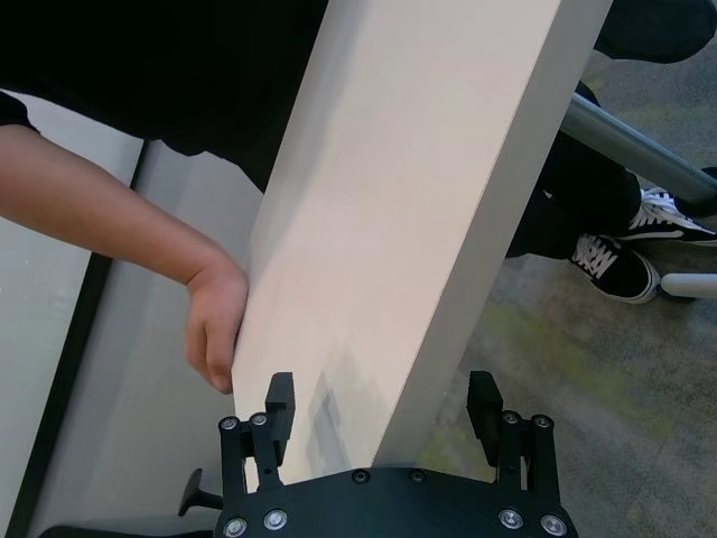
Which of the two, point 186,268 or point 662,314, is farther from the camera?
point 662,314

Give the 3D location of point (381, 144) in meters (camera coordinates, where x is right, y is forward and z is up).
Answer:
(0.013, 0.198, 0.058)

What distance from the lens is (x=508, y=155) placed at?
4.70 inches

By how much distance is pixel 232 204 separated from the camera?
4.293 feet

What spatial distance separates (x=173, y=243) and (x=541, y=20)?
1.177ft

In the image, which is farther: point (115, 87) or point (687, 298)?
point (687, 298)

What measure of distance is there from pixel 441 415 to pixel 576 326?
50.5 centimetres

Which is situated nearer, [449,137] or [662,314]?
[449,137]

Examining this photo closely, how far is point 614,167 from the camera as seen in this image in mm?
762

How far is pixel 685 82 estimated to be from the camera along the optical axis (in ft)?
3.028

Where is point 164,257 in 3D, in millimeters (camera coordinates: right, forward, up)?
(-173, 401, 15)

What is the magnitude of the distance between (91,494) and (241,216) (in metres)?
1.019

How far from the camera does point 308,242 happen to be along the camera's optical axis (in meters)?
0.266

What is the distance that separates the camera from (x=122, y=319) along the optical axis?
1287 mm

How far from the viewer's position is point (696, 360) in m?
0.758

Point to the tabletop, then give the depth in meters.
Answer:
(370, 224), 0.186 meters

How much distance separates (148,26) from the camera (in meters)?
0.406

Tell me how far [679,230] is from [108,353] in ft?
4.754
